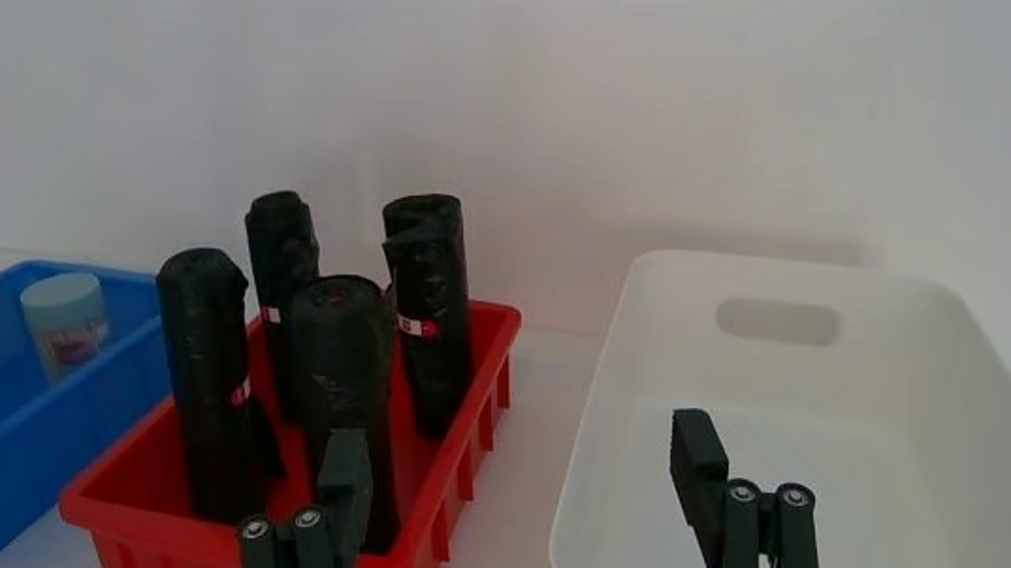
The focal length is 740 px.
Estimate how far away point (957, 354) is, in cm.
41.6
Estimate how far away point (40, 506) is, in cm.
42.8
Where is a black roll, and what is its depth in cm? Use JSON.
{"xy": [424, 228], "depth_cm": 42.9}
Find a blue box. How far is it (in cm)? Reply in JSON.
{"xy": [40, 431], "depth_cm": 41.9}
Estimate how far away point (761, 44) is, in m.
0.498
